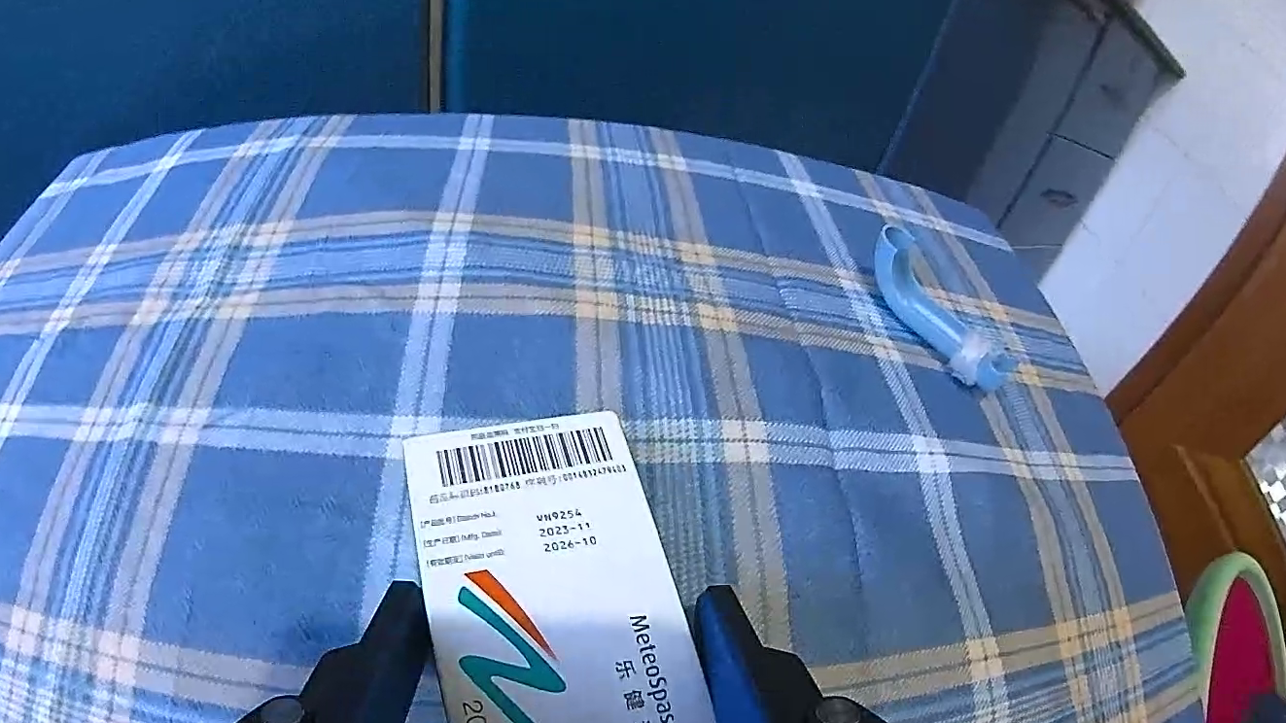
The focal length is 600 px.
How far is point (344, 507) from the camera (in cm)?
13.7
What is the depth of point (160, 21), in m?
0.216
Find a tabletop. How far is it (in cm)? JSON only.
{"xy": [191, 457], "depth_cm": 13.9}
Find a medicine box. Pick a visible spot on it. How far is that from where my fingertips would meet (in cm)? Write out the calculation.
Where the fingertips would meet: pixel (566, 596), depth ~ 13.1 cm
Medicine box: pixel (556, 633), depth ~ 10.9 cm
Ahead = object depth - fingertip depth = 10.9 - 13.1 = -2.2 cm
Right of the fingertips ~ -0.2 cm
Down from the fingertips ~ 0.2 cm
Straight-line distance = sqrt(ahead**2 + right**2 + down**2) = sqrt((-2.2)**2 + (-0.2)**2 + 0.2**2) = 2.2 cm
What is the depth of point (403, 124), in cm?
23.9
